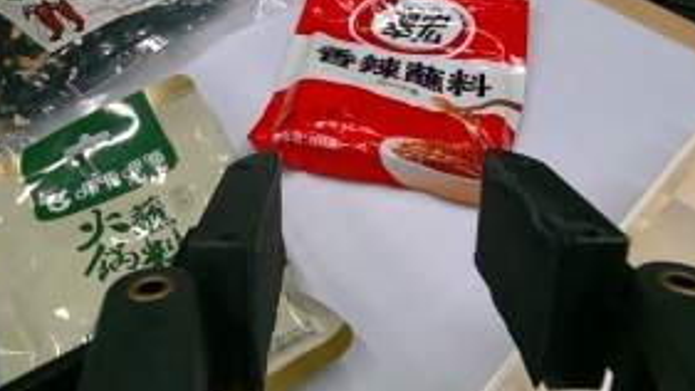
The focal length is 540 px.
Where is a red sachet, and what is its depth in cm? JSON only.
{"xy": [406, 60], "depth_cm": 35.2}
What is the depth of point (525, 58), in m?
0.35
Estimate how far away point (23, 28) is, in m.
0.33
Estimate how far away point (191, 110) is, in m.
0.30
